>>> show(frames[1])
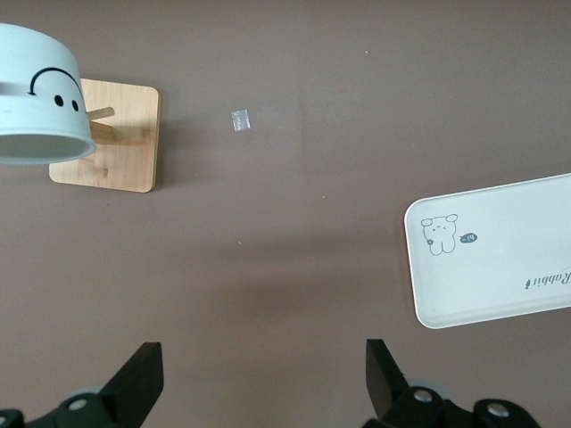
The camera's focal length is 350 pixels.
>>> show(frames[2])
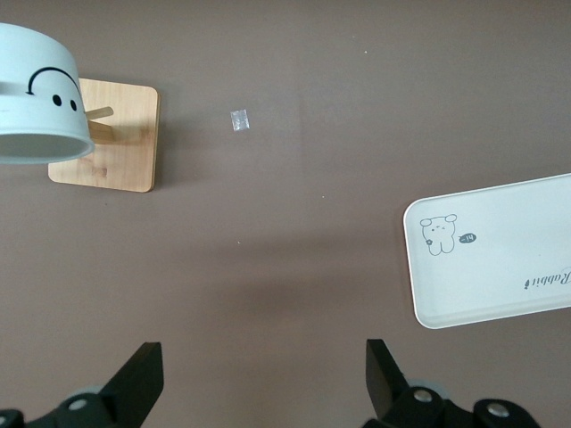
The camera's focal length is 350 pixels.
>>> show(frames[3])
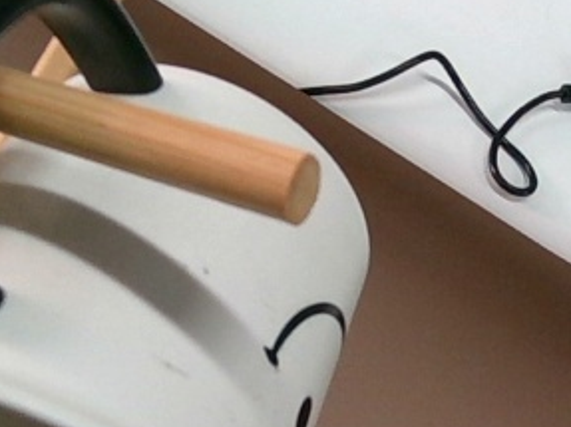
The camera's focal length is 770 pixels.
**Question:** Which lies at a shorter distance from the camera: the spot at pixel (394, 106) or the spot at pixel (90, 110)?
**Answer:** the spot at pixel (90, 110)

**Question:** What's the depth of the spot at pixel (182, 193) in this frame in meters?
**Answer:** 0.141 meters

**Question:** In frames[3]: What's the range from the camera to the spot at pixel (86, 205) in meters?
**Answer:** 0.134 meters

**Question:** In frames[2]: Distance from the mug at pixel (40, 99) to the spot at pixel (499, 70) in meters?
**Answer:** 0.592 meters

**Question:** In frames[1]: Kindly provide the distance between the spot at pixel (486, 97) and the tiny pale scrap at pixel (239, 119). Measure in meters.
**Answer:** 0.384 meters

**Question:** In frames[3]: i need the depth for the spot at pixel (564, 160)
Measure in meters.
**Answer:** 0.566 meters

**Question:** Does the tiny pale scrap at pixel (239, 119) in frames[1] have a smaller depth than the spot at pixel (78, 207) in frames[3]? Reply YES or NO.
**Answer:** NO

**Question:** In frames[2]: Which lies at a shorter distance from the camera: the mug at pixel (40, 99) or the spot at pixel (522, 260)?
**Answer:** the mug at pixel (40, 99)

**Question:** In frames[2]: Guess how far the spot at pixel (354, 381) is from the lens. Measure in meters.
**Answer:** 0.589 meters

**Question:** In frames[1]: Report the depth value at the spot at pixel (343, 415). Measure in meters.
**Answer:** 0.597 meters

